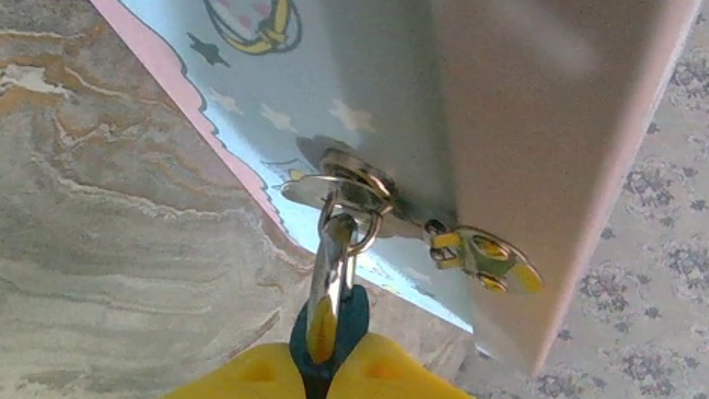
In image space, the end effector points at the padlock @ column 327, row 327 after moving up.
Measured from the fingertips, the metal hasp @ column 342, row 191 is 0.03 metres away.
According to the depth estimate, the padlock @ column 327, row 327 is 0.09 metres from the camera.
